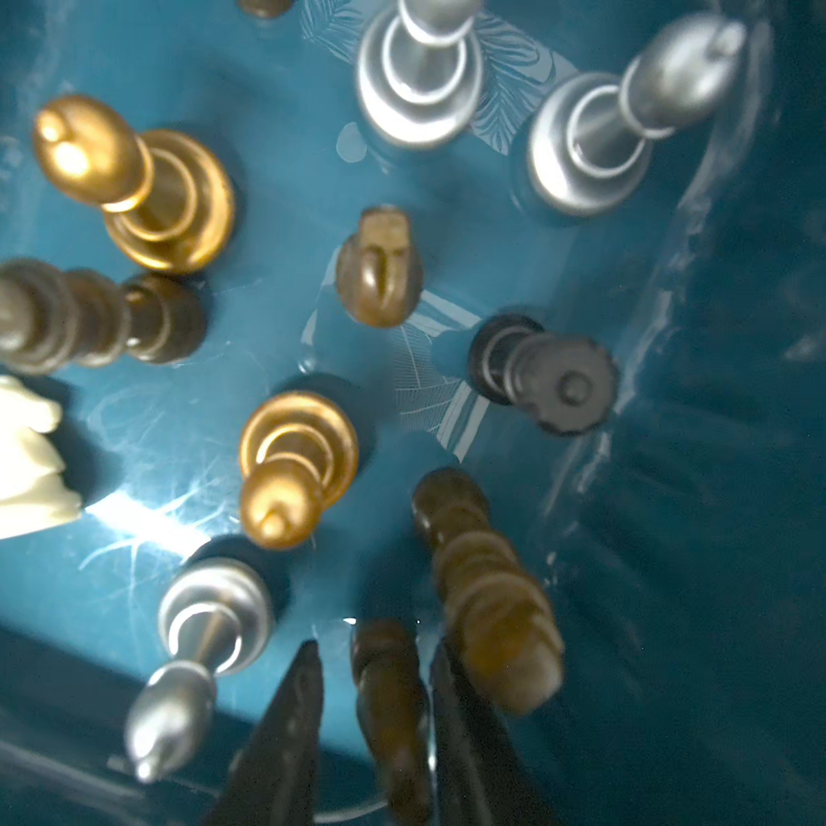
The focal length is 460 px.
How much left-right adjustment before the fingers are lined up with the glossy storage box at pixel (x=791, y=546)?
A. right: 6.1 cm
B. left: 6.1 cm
A. right: 6.1 cm
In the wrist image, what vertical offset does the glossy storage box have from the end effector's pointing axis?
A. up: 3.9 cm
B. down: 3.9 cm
A. up: 3.9 cm
